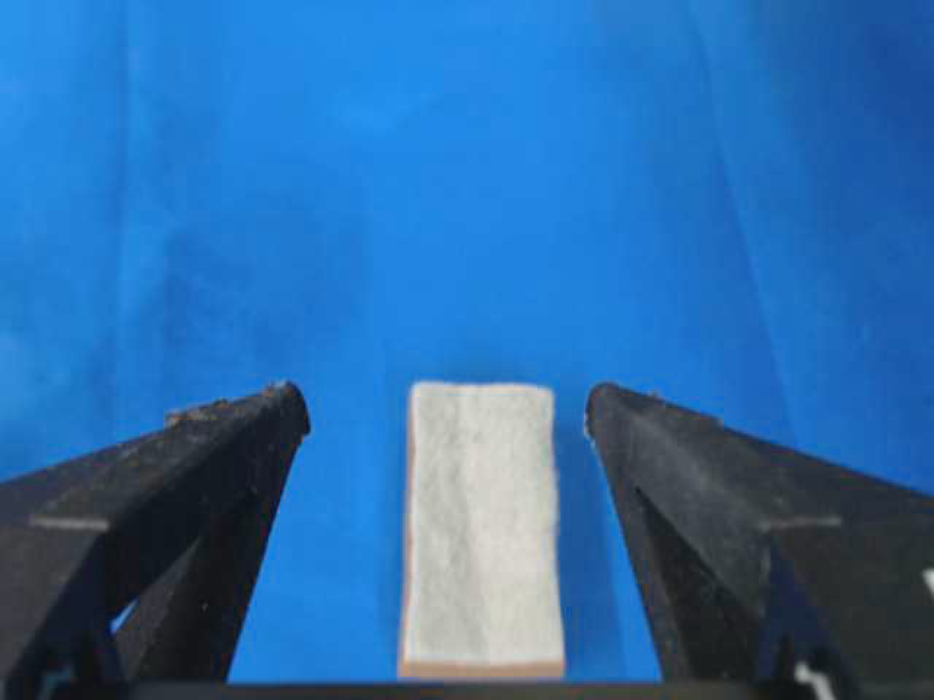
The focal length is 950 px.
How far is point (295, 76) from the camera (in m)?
0.467
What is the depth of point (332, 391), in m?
0.391
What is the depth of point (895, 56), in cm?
48.5
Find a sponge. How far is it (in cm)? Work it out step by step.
Position in the image: (480, 527)
Opposite edges: (403, 530), (558, 530)
Apparent span = 558 - 403 = 155 px
Real span: about 5.5 cm
Distance = focal length * real span / apparent span = 950 * 5.5 / 155 = 33.7 cm
